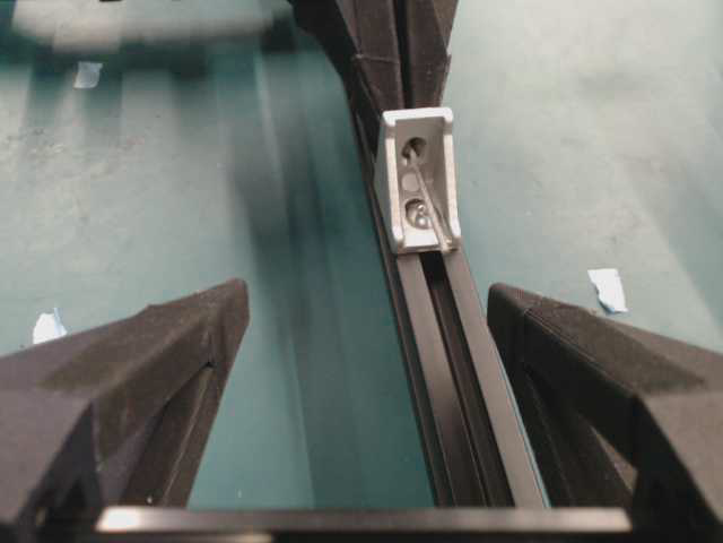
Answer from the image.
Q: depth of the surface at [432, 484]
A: 16.9 centimeters.
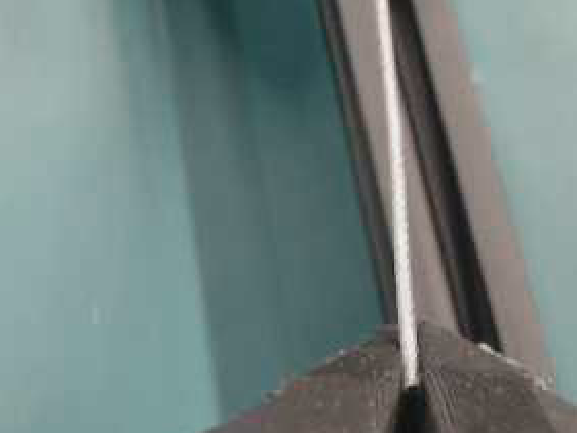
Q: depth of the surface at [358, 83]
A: 21.4 centimeters.
